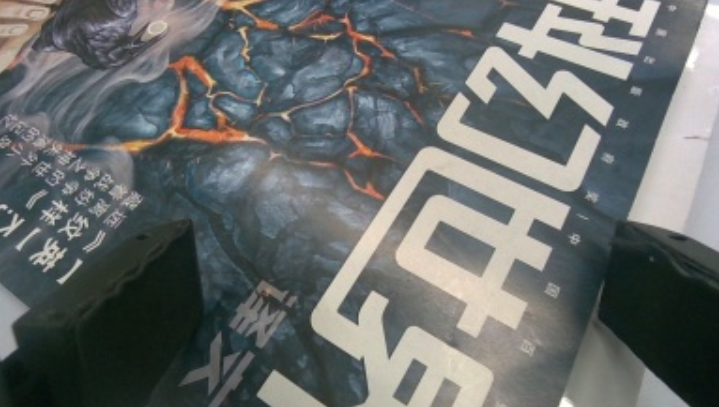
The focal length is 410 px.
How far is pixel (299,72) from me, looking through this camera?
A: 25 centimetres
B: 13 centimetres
B: 13 centimetres
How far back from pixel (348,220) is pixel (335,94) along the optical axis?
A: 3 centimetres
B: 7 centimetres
A: 3 centimetres
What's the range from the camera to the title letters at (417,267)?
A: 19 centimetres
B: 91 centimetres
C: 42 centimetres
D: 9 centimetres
D: 9 centimetres
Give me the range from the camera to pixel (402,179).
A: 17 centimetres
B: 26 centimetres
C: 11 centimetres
C: 11 centimetres
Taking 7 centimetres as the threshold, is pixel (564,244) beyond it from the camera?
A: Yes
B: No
A: Yes
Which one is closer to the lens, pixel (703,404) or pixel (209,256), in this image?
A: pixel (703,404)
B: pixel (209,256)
A: pixel (703,404)
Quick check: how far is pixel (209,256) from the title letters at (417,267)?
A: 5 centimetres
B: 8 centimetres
A: 5 centimetres
